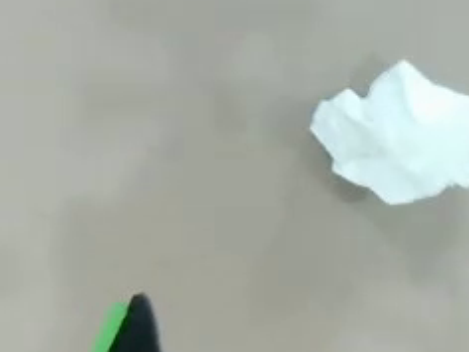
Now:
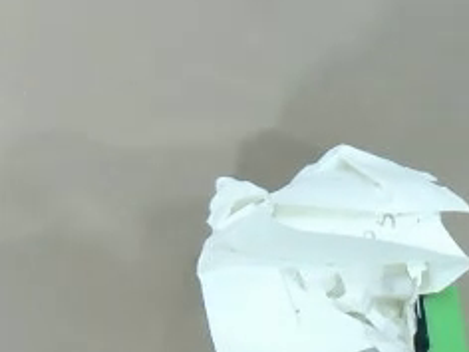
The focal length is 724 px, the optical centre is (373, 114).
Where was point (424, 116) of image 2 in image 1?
out of view
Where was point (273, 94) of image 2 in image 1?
[387, 47]
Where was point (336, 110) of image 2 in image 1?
[423, 57]
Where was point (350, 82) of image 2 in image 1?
[431, 40]
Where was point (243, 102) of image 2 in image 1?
[369, 51]
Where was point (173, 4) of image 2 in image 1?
out of view
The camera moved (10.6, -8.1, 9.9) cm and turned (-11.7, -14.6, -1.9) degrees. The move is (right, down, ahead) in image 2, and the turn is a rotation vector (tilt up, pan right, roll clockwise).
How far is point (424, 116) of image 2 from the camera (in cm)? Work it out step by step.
In image 1: out of view, so can't triangulate
Depth ≈ 17.8 cm
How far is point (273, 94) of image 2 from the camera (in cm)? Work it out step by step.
In image 1: (387, 47)
Lens distortion: small
With the camera's turn undone = (387, 47) rotated by (11.7, 14.6, 1.9) degrees = (587, -110)
Disparity in x = 587 - 273 = 314 px
Pixels from centre = 587 - 373 = 214 px
Depth = (focal length * move right - pixels from centre * move ahead) / disparity = (724 * 10.6 - 214 * 9.9) / 314 = (7674.4 - 2118.6) / 314 = 5555.8 / 314 = 17.7 cm
